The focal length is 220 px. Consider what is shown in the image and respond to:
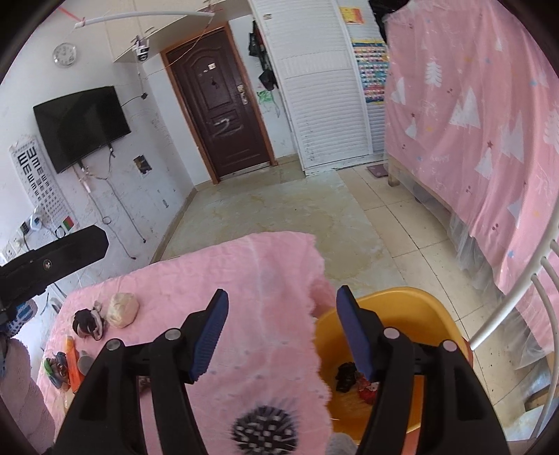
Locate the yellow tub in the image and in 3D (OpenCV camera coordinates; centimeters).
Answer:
[430, 308], at (22.2, 10.4, 24.9)

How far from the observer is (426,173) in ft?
3.437

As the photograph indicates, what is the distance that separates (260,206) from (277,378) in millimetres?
1844

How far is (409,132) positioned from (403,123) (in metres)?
0.085

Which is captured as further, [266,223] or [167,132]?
[167,132]

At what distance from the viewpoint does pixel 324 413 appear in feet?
0.386

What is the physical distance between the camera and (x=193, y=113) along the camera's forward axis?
2172mm

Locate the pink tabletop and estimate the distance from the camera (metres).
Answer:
(266,280), 0.226 metres

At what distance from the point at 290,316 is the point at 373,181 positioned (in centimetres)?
183.3

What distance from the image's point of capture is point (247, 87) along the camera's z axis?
2014 mm

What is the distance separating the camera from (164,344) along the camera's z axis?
0.066 metres

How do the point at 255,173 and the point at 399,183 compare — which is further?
the point at 255,173

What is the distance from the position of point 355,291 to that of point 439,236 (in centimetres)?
66.9

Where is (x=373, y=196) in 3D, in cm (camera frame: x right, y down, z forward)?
(73.6, -33.3, 156.6)

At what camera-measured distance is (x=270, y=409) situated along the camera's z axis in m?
0.119

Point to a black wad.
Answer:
(88,324)

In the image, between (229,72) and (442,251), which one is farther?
(229,72)

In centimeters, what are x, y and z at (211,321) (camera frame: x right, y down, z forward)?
(-3.2, 3.9, 9.1)

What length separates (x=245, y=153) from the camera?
8.419 feet

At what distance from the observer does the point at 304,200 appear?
179.2 centimetres
